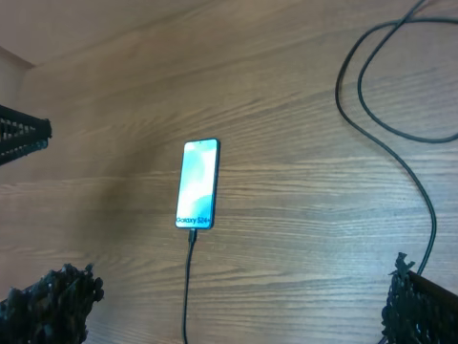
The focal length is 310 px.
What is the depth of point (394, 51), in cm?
45.3
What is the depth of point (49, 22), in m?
0.769
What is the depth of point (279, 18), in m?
0.567
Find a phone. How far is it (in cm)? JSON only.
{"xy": [201, 151], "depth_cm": 55.6}
